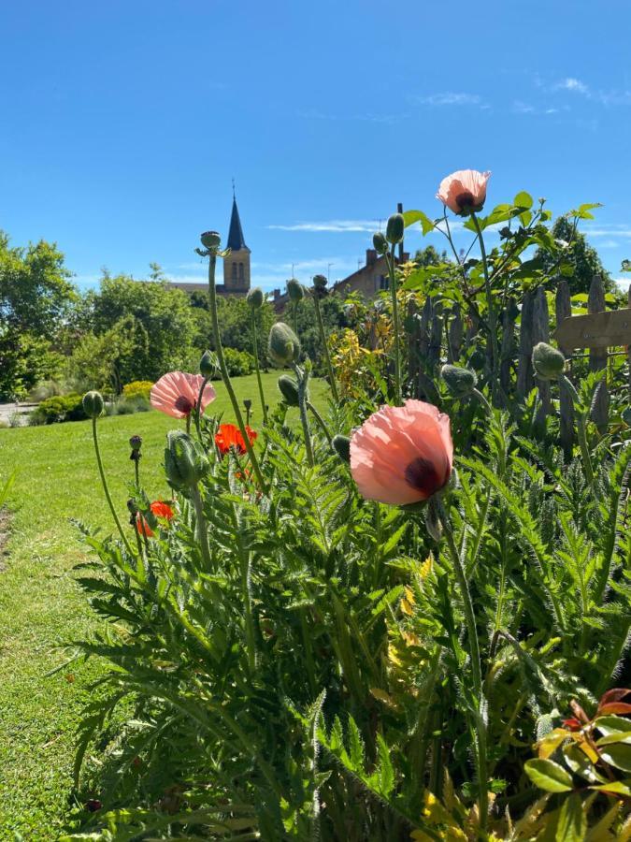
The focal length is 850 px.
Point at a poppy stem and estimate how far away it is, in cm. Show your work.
Position in the image: (474, 670)
Edges: (440, 501), (482, 835)
Apparent span = √((482 − 440)² + (835 − 501)²) = 337 px
Actual span ≈ 31.3 cm
Depth = focal length × actual span ÷ apparent span = 850 × 31.3 ÷ 337 = 78.9 cm
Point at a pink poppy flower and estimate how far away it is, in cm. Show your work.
Position in the image: (402, 454)
Edges: (360, 492), (445, 414)
Apparent span = √((445 − 360)² + (492 − 414)²) = 115 px
Actual span ≈ 10.6 cm
Depth = focal length × actual span ÷ apparent span = 850 × 10.6 ÷ 115 = 78.3 cm
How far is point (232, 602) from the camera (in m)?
1.032
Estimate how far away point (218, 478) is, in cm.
102.7
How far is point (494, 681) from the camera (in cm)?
94.7
